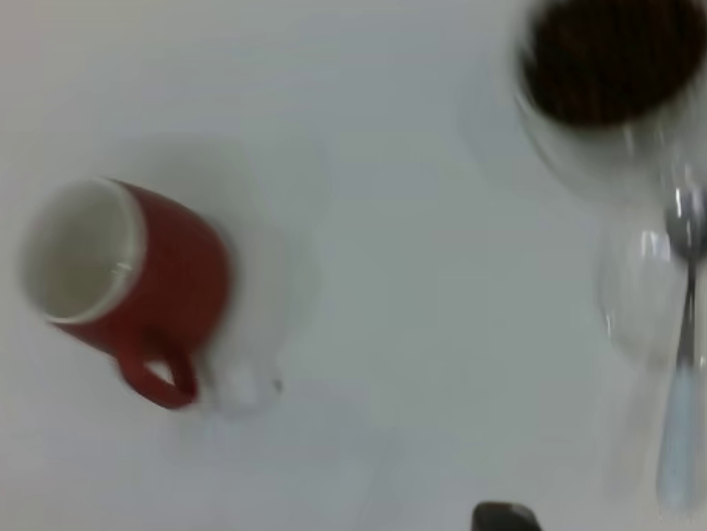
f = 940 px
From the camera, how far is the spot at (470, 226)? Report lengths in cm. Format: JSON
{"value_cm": 48.8}
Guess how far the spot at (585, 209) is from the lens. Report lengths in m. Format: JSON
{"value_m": 0.466}
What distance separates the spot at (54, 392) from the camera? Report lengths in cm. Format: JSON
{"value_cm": 57.3}
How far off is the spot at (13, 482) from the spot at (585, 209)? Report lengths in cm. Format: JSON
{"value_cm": 37.4}
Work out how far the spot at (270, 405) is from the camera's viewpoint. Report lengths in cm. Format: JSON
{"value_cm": 51.1}
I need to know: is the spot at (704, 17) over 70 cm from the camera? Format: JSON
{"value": false}
